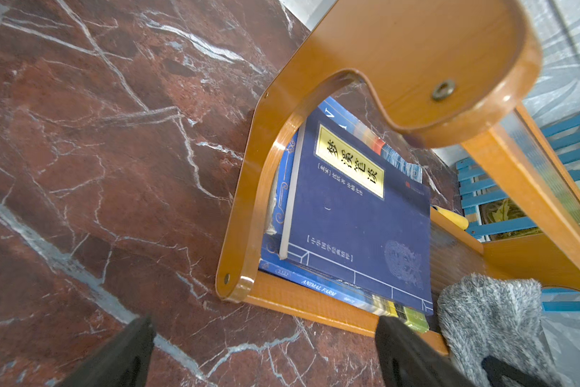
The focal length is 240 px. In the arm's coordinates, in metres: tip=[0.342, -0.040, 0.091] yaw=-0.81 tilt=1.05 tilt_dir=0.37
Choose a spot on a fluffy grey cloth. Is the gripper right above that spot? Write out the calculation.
Fluffy grey cloth: at (490, 311)
Where the gripper would land: (196, 327)
Error right in the picture ≈ 0.307 m
Error up in the picture ≈ 0.010 m
Picture right, in the arm's axes = (cos(yaw), sin(yaw)) = (cos(-0.81), sin(-0.81)) = (0.689, -0.724)
Picture up, in the arm's axes = (-sin(yaw), cos(yaw)) = (0.724, 0.689)
Move = error right × picture right + error up × picture up = 0.307 × (0.689, -0.724) + 0.010 × (0.724, 0.689) = (0.219, -0.215) m
Target = tip + move = (0.342, -0.040) + (0.219, -0.215) = (0.561, -0.255) m
Distance to move = √(0.219² + (-0.215)²) = 0.307 m
Lined up (within 0.02 m)? 0.307 ≥ 0.02, so no
